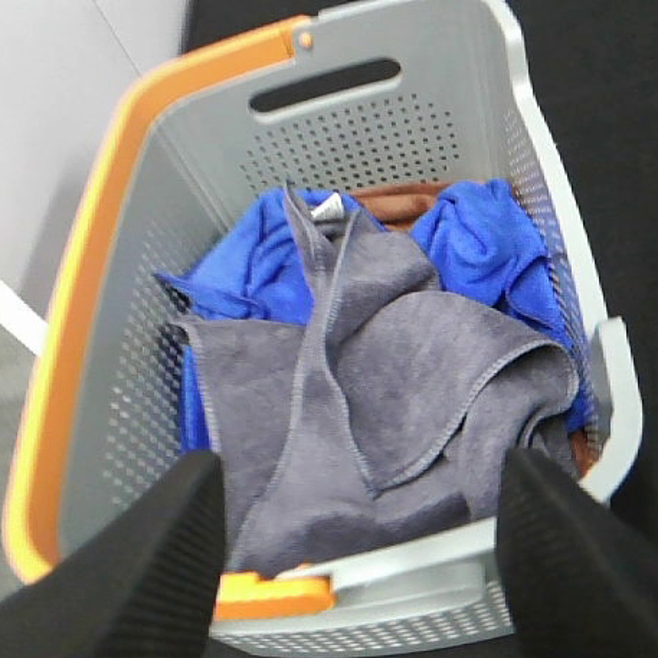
Measured sideways from the fingers, the position of the grey-lavender towel at (390, 409) is 21 mm right.
The fingertips would draw level with the bright blue cloth at (261, 265) after a forward move of 382 mm.
The image puts the grey-lavender towel at (390, 409) at a depth of 386 mm.
To line up with the grey perforated basket at (556, 216), the gripper must shift right.
